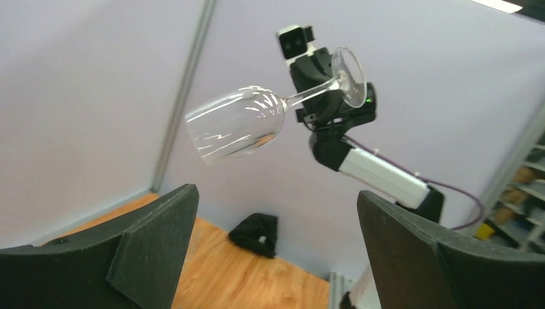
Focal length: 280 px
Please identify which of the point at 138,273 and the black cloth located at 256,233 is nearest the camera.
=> The point at 138,273
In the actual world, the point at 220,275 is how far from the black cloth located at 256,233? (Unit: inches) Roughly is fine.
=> About 8 in
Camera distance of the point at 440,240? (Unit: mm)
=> About 77 mm
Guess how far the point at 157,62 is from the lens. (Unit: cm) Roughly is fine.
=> About 81 cm
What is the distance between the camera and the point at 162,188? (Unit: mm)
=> About 1069 mm
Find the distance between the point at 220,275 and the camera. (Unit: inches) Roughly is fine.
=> About 30 in
